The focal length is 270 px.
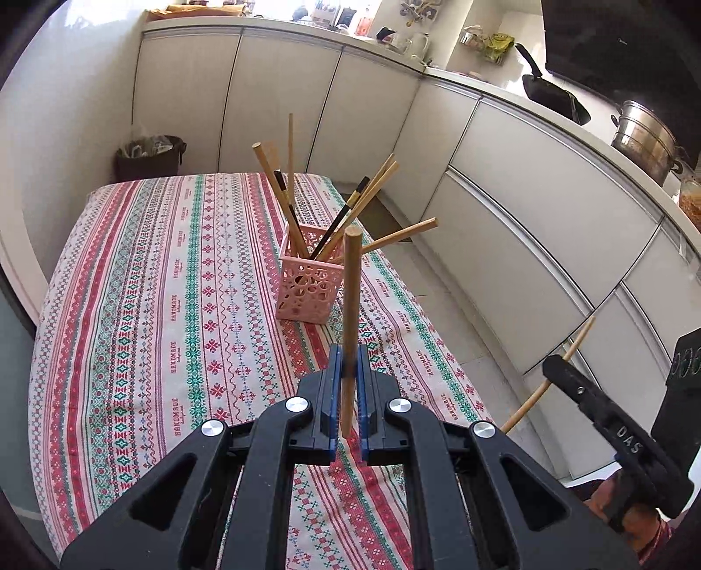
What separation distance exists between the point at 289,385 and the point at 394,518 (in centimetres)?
18.8

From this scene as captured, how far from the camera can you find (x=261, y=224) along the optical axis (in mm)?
462

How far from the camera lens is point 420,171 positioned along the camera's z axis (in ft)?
3.54

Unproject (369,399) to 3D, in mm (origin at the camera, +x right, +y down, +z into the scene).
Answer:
(6, 37, 83)

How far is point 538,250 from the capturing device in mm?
652

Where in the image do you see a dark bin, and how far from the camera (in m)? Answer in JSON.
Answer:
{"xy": [149, 162], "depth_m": 0.614}

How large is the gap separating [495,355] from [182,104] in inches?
58.71

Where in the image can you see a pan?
(552, 94)

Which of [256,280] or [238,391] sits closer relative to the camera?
[238,391]

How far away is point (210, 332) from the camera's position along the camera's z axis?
293 mm

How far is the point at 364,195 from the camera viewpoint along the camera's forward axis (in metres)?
0.31

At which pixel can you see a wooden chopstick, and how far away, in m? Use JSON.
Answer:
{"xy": [351, 307], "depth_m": 0.101}

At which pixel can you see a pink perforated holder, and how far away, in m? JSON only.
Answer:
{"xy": [309, 290], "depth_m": 0.310}

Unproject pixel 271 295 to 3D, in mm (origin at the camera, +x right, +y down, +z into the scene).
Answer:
(-110, 11, 365)

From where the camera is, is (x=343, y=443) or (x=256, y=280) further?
(x=256, y=280)

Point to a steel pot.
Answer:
(644, 140)

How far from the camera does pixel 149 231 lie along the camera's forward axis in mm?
361

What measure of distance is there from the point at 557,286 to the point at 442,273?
501 millimetres

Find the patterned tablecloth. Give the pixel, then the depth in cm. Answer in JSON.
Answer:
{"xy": [175, 329], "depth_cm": 27.9}

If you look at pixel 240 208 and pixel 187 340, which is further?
pixel 240 208

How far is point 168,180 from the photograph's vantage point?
46.9 cm

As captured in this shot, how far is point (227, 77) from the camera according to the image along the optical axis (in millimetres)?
703

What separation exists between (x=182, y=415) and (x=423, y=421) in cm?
25.6
